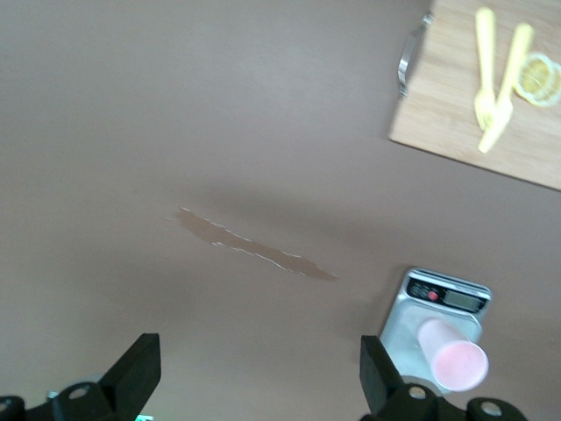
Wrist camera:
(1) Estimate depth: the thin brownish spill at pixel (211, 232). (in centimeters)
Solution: 55.1 centimeters from the camera.
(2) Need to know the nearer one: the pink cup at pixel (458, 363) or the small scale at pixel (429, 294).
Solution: The pink cup is in front.
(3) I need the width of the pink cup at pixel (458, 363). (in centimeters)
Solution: Maybe 6.9 centimeters.
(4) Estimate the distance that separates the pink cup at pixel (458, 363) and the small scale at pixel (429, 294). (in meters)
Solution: Approximately 0.114 meters.
